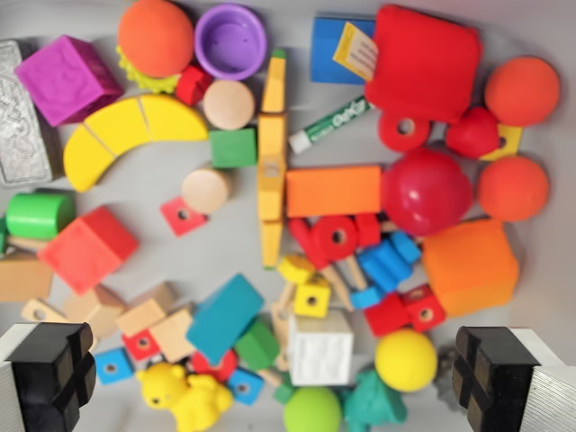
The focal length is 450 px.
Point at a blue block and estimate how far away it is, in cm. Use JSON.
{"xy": [222, 317], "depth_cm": 45.7}
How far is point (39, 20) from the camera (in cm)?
40.6
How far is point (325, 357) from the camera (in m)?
0.445
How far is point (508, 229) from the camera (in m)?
0.471
